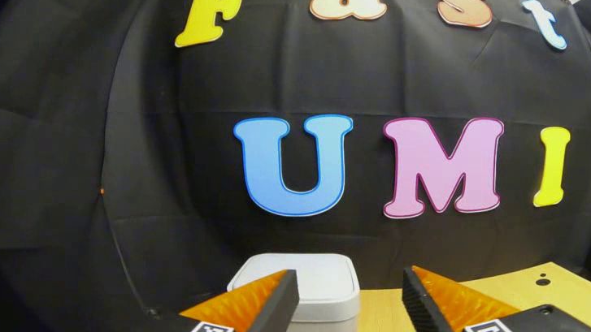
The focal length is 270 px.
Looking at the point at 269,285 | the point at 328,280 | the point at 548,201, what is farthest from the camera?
the point at 548,201

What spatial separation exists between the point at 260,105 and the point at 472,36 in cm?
69.6

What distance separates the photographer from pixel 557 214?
54.3 centimetres

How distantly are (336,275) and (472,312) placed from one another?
371 mm

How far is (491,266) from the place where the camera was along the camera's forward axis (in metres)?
0.630

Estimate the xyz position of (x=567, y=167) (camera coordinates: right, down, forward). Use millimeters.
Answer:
(901, 25, 517)

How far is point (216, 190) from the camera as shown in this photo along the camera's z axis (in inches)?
30.43

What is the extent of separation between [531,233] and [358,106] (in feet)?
2.509

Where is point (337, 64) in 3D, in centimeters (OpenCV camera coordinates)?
(10.7, -31.8, 66.1)

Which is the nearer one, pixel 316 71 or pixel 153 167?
pixel 316 71

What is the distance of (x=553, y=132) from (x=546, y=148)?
0.237 ft

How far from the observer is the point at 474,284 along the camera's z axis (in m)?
0.640

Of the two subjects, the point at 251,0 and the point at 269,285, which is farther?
the point at 251,0

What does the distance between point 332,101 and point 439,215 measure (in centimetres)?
48.0

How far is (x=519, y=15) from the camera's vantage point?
507 millimetres

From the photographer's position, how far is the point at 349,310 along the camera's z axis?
32.1 centimetres

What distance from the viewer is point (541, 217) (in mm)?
564

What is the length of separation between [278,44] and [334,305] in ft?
2.408

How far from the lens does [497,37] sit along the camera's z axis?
544 millimetres

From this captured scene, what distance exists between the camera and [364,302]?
2.252ft

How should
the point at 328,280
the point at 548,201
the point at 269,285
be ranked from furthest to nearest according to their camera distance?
the point at 548,201
the point at 328,280
the point at 269,285

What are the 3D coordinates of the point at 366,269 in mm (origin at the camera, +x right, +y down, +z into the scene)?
(202, 369, 725)

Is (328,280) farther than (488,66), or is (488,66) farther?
(488,66)
